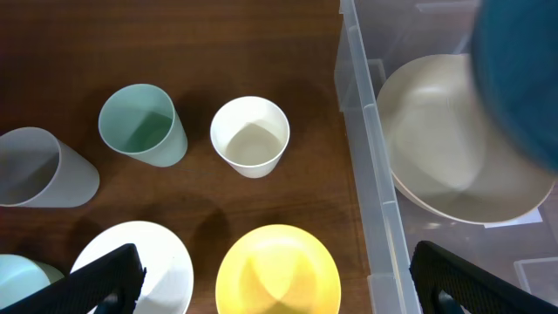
side-to-side offset of the white bowl located at <464, 174> from fingertips
Answer: right: 0.231 m
Are my fingertips within 0.44 m of the green cup? True or false?
Answer: true
how far till the fingertips are even with the white bowl located at <464, 174>
Answer: 0.237 m
